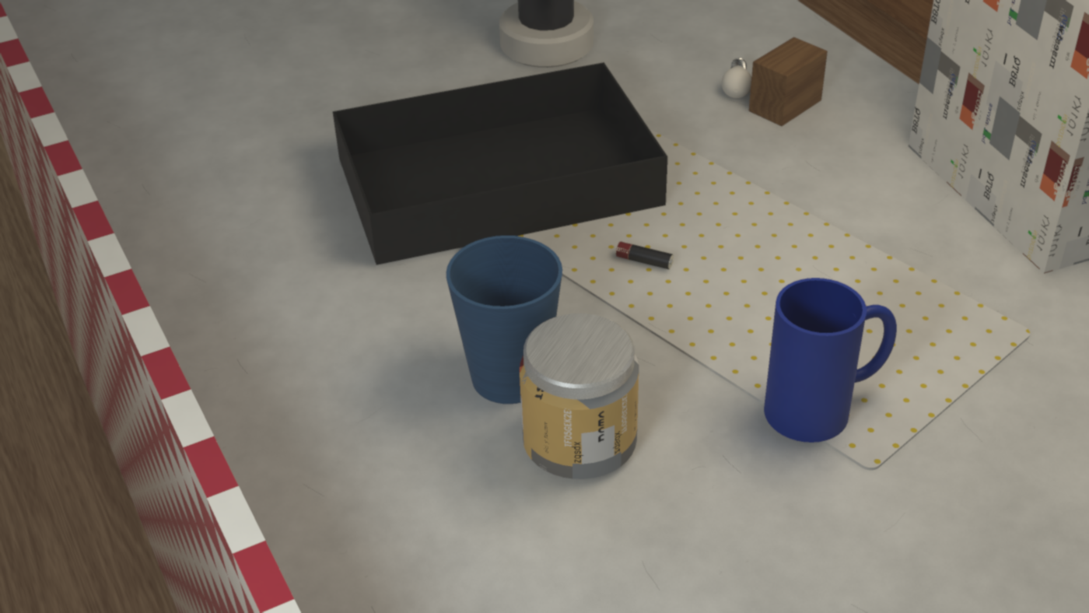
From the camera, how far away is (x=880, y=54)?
9.107ft

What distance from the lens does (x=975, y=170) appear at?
4.164ft

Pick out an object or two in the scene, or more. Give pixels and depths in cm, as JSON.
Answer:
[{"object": "mug", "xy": [819, 360], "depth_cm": 100.4}, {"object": "bin", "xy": [497, 155], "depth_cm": 136.2}]

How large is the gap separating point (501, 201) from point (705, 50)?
0.402m

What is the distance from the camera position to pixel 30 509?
6.234ft

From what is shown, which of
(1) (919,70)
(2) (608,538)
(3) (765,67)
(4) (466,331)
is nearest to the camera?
(2) (608,538)

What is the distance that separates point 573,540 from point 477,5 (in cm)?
81.3

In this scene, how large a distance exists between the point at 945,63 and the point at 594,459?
21.08 inches

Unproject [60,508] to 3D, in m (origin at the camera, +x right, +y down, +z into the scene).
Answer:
(-0.667, 0.278, 1.900)

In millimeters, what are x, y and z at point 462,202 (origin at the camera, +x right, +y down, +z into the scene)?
(-73, -92, 1224)

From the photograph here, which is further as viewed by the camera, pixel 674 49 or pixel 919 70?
pixel 919 70

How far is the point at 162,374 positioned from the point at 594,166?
557 mm

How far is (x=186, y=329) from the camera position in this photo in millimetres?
1182

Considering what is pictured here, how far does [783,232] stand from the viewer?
49.68 inches

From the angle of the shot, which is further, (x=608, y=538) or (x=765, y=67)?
(x=765, y=67)

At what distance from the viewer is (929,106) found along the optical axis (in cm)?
131.2

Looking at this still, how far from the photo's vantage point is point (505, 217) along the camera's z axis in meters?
1.249

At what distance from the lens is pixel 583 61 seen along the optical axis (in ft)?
4.949
